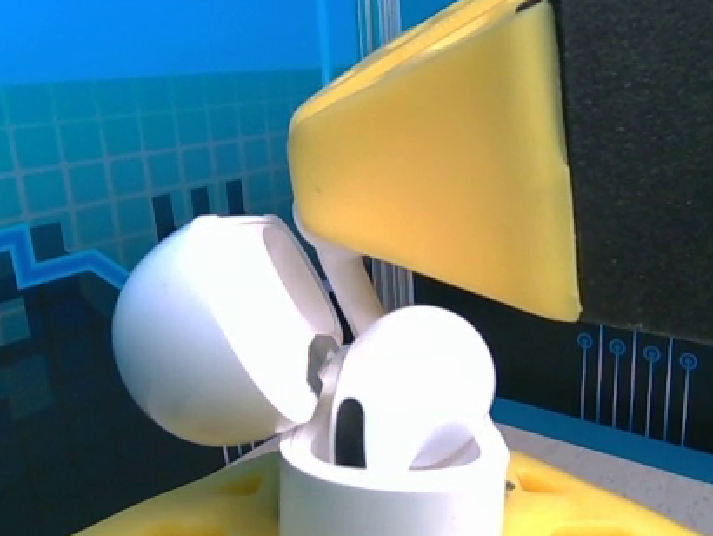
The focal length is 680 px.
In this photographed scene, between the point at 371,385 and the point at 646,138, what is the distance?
1.51 inches

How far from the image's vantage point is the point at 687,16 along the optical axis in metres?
0.066

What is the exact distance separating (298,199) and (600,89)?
41 mm

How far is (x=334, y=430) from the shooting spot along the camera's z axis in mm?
61

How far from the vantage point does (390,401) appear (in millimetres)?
62

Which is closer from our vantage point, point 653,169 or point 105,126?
point 653,169

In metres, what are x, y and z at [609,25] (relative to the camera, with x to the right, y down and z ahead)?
(0.025, -0.024, 0.066)

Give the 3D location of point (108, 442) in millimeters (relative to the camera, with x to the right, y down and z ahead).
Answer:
(-222, 156, 618)

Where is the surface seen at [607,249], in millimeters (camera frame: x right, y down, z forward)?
(27, -2, 73)

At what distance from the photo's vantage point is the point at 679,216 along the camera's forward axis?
0.236 feet

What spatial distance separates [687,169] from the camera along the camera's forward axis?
0.070m

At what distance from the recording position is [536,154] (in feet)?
0.229

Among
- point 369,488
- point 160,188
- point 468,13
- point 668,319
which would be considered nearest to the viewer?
point 369,488

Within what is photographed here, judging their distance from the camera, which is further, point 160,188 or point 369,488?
point 160,188

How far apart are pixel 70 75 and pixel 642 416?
655 millimetres

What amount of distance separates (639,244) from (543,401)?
2.546 ft

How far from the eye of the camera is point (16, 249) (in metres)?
0.535

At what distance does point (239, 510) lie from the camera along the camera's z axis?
0.070 metres

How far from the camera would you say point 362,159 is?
8.2 centimetres

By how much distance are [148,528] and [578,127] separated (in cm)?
5.8

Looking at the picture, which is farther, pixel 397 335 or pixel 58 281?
pixel 58 281

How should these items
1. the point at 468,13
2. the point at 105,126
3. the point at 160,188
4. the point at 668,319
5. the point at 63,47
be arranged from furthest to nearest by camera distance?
1. the point at 160,188
2. the point at 105,126
3. the point at 63,47
4. the point at 468,13
5. the point at 668,319

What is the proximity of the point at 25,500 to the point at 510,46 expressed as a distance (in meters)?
0.613
